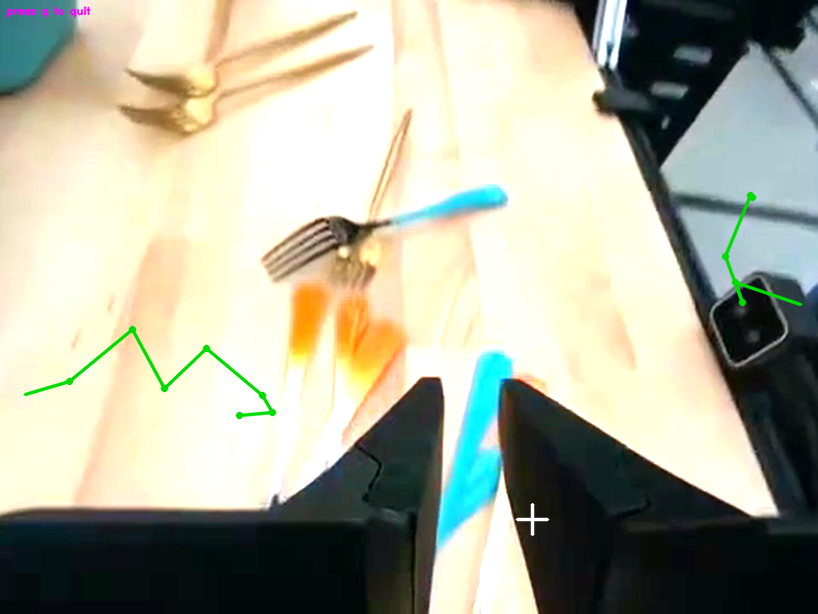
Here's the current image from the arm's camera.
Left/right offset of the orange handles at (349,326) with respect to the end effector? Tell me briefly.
Approximately 0.051 m to the left.
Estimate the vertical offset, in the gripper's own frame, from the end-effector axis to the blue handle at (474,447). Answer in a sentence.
Go 0.097 m down.
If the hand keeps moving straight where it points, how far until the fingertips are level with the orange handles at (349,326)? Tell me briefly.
About 0.174 m, forward only.
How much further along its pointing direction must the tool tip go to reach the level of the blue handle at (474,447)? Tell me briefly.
About 0.132 m, forward only.
